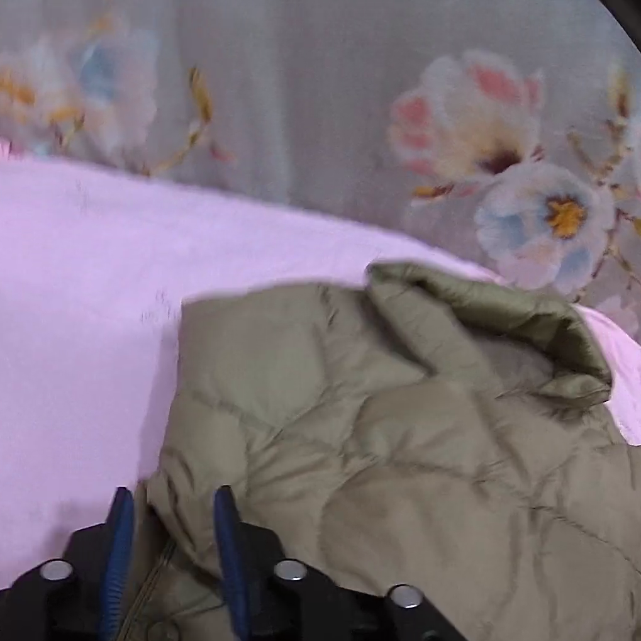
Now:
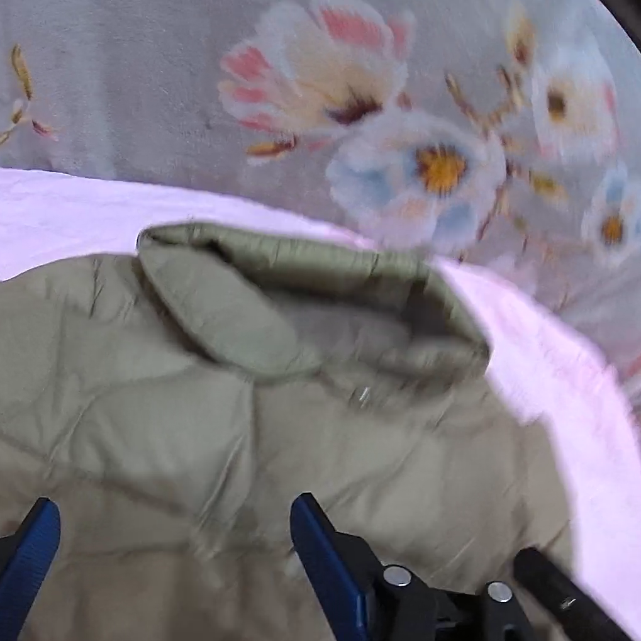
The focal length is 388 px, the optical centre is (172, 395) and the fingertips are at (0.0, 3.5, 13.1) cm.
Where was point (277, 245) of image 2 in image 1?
[470, 287]
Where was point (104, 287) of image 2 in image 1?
[339, 310]
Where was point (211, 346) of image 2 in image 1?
[439, 367]
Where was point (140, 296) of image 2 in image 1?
[367, 321]
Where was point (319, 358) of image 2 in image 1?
[502, 385]
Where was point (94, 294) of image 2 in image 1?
[328, 316]
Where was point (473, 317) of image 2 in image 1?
[602, 352]
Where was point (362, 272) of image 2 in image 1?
[527, 312]
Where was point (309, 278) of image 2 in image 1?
[489, 316]
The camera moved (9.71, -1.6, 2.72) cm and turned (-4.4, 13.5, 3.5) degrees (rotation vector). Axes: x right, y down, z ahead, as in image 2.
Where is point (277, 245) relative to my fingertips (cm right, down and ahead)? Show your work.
Same point in image 1: (470, 287)
Lens distortion: too large to triangulate
Depth ≈ 23.6 cm
Right of the camera ≈ 6.9 cm
Down from the camera ≈ -9.9 cm
Offset = (right, down, depth) - fingertips = (6.9, -9.9, 23.6) - (0.0, 3.5, 13.1) = (6.9, -13.4, 10.5) cm
Would the fingertips close on that exact spot? no
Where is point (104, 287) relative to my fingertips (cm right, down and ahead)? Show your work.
Same point in image 1: (339, 310)
Lens distortion: too large to triangulate
Depth ≈ 24.5 cm
Right of the camera ≈ -4.5 cm
Down from the camera ≈ -7.1 cm
Offset = (right, down, depth) - fingertips = (-4.5, -7.1, 24.5) - (0.0, 3.5, 13.1) = (-4.5, -10.6, 11.4) cm
Would the fingertips close on that exact spot? no
